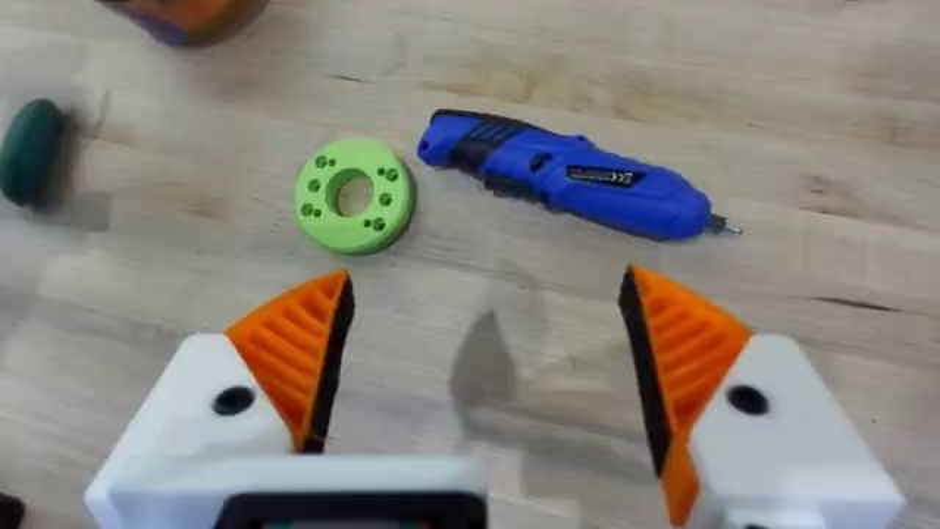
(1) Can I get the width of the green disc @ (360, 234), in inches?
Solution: The green disc @ (360, 234): about 3.4 in.
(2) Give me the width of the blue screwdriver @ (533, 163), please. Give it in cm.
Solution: My estimate is 4.9 cm.
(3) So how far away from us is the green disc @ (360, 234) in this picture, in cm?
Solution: Looks like 39.2 cm.
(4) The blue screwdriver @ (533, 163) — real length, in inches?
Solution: 8.6 in or so.
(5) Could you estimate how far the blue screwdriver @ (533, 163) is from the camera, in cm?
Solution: It's 36.5 cm away.
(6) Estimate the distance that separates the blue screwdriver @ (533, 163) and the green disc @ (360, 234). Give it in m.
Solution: Straight line: 0.135 m.
